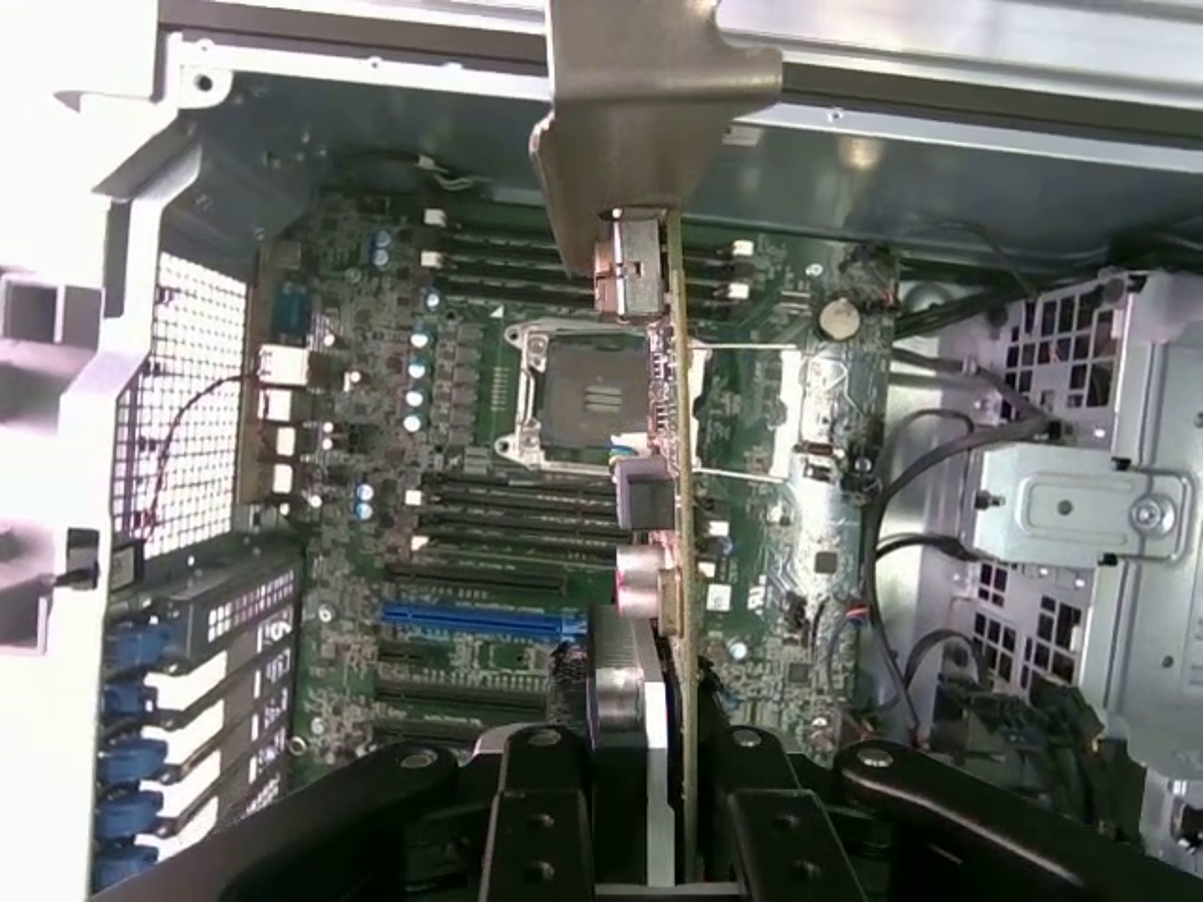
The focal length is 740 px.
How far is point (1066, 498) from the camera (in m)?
0.295
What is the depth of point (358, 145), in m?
0.298
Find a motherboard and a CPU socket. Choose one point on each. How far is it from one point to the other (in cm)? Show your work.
Motherboard: at (448, 493), depth: about 36.7 cm
CPU socket: at (583, 371), depth: about 36.7 cm
Offset in the image plane: about 9.0 cm
Depth offset = 36.7 - 36.7 = 0.0 cm
Total distance = sqrt(offset in the image plane^2 + depth offset^2) = sqrt(9.0^2 + 0.0^2) = 9.0 cm
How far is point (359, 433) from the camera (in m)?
0.363
